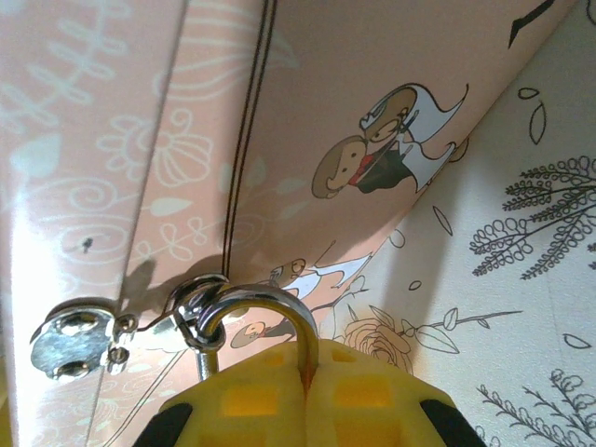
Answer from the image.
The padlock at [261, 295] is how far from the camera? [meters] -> About 0.070 m.
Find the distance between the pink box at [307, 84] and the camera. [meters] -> About 0.051 m.
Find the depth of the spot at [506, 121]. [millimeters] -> About 78 mm.
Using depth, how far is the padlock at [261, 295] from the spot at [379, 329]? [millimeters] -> About 51 mm.
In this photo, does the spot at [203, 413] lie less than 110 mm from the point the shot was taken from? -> Yes.
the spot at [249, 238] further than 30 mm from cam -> Yes.
